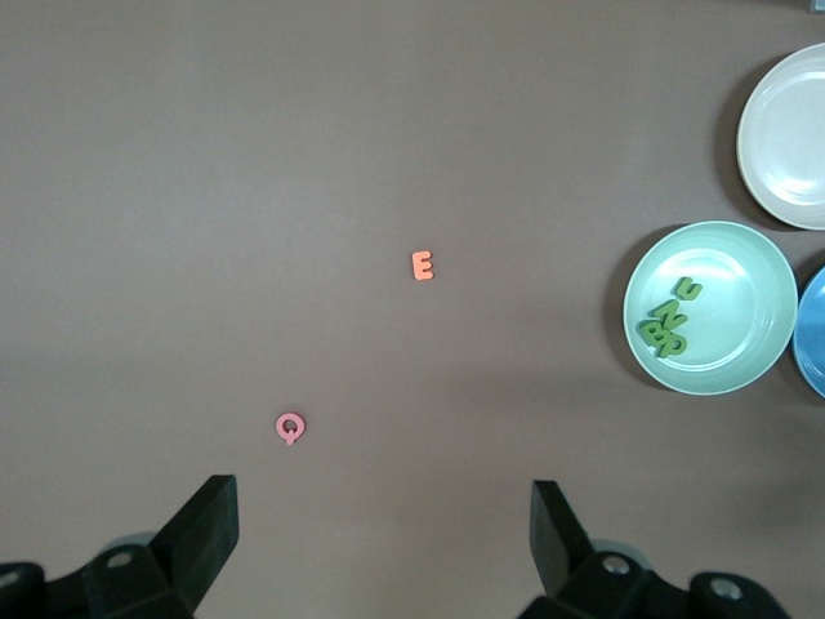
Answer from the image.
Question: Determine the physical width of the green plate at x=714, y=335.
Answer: 7.6 inches.

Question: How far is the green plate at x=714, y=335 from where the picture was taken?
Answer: 23.0 inches.

